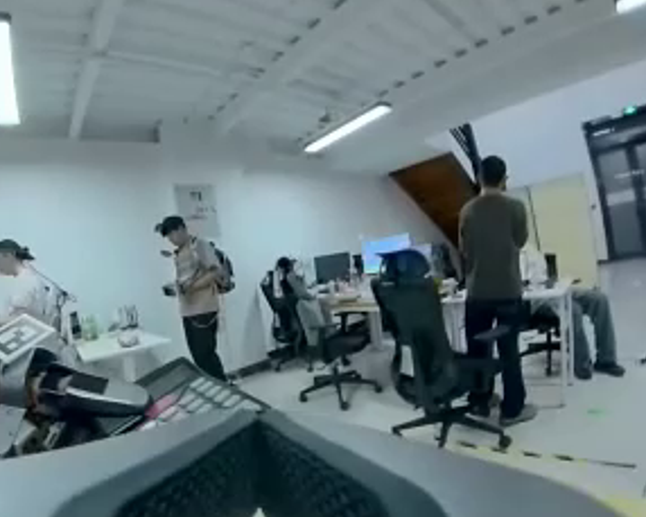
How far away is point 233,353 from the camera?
11.657ft

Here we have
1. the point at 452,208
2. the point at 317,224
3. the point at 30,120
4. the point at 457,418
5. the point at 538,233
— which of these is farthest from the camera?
the point at 452,208

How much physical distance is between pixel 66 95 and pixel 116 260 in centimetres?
162.3

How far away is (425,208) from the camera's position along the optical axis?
6514 mm

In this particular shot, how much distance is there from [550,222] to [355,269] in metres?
3.535

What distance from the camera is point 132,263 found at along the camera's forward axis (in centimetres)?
301.7

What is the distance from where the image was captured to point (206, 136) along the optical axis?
3.710 meters

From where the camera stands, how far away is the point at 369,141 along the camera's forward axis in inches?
184.90

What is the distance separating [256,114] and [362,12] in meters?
1.929

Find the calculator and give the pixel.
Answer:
(186, 398)

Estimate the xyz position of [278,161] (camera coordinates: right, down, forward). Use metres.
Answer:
(-0.563, -1.295, 4.427)

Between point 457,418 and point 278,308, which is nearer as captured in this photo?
point 457,418

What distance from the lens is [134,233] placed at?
3.059 m

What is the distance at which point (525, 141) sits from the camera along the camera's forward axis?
571.2cm

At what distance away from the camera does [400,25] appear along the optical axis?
99.76 inches

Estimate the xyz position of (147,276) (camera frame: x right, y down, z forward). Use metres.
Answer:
(-1.733, 0.187, 3.110)

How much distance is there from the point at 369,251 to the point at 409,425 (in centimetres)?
199.9

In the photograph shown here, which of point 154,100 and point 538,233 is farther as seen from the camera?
point 538,233
